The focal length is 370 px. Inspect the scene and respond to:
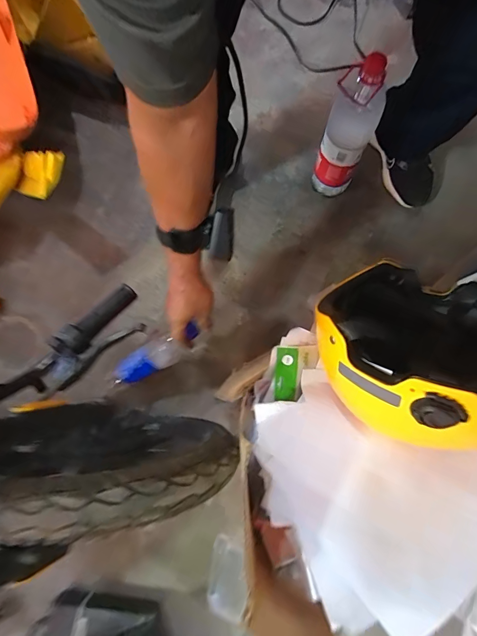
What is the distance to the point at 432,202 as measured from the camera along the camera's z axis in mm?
824

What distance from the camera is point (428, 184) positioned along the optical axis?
0.814 m

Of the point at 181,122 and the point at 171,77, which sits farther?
the point at 181,122

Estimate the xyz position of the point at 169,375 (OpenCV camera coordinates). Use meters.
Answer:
(-0.146, 0.122, 0.788)

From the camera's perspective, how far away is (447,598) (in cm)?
34.2

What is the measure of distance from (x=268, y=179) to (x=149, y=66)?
0.625m

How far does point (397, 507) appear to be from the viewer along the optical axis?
0.399 metres

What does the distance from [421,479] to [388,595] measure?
0.121m

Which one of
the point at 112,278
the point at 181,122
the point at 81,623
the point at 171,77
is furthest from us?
the point at 112,278

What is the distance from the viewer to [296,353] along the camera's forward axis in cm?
50.2

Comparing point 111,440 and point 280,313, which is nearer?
point 111,440

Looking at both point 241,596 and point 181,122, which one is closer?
point 181,122

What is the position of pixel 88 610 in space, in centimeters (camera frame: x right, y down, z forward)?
(-25.1, 49.1, 62.3)

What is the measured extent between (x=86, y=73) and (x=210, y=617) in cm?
112.3

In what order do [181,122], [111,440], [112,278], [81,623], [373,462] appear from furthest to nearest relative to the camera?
[112,278], [81,623], [111,440], [373,462], [181,122]

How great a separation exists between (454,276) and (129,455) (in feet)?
2.077

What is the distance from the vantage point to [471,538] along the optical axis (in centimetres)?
37.0

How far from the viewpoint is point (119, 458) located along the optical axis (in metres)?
0.503

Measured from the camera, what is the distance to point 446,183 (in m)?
0.820

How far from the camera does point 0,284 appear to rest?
0.778 m

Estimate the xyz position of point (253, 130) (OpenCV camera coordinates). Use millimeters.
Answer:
(37, -446, 882)

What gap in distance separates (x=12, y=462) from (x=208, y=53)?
50.0 centimetres

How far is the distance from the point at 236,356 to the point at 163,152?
0.470 m
